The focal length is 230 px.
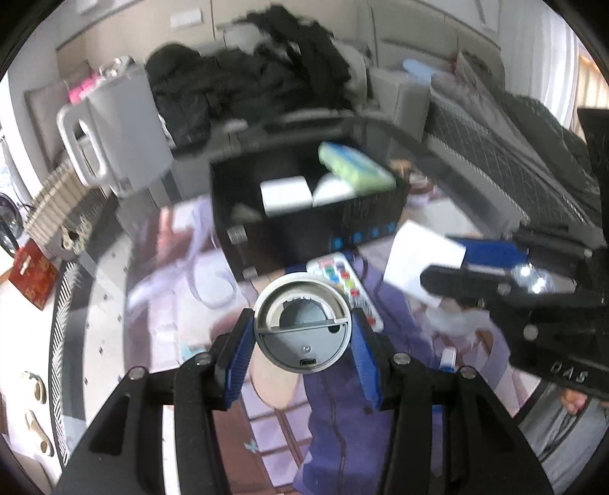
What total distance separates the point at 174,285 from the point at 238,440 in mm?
158

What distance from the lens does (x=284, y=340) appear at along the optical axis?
0.356 ft

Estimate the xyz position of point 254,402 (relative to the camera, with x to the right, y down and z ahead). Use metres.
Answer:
(-0.036, 0.110, 0.145)

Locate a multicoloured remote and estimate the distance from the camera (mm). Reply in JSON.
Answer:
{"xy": [345, 282], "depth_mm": 203}

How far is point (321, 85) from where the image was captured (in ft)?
2.247

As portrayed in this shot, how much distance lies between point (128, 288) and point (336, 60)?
2.935 ft

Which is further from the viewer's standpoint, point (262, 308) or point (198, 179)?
point (198, 179)

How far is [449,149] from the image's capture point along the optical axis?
858mm

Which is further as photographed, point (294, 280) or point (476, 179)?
point (476, 179)

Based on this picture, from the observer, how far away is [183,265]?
22.4cm

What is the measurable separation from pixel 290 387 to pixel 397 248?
12.3 cm

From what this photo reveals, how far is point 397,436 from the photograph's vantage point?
4.5 centimetres

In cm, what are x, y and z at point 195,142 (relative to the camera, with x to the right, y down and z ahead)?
(-24.7, -25.5, 45.7)

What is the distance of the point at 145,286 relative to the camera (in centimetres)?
20.7

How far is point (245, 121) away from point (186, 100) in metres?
0.252

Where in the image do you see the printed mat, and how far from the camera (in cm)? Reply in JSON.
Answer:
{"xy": [335, 438], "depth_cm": 12.7}

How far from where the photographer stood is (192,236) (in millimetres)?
252

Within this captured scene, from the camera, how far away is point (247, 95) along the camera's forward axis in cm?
68.8

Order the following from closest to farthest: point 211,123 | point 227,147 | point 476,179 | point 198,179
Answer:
1. point 198,179
2. point 227,147
3. point 211,123
4. point 476,179
